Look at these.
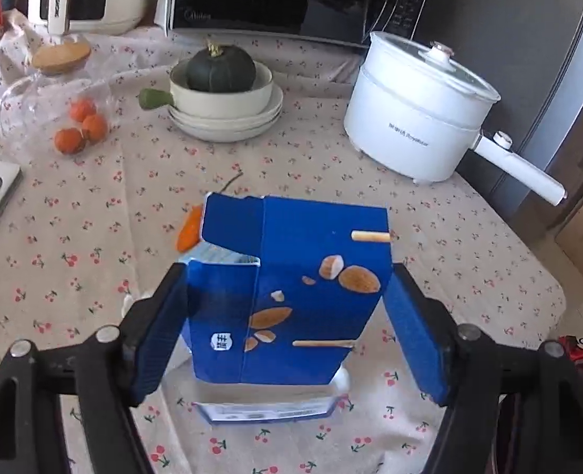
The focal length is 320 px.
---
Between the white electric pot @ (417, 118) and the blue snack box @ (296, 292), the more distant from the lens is the white electric pot.
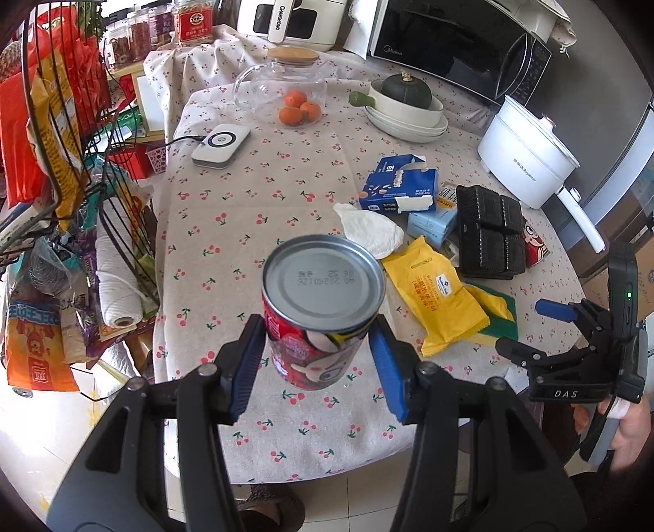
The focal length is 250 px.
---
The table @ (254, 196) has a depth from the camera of 28.3 cm.
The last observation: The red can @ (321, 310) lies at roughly 9.5 cm from the camera.
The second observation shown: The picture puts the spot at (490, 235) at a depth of 23.7 cm.
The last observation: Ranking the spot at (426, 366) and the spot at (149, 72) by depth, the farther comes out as the spot at (149, 72).
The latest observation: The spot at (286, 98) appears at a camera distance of 35.0 cm.
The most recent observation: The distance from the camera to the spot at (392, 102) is 35.7 cm.
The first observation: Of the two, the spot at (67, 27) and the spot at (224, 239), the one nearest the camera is the spot at (224, 239).
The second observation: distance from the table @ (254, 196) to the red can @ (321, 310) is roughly 22.2 cm
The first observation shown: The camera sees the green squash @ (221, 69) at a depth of 37.2 cm.
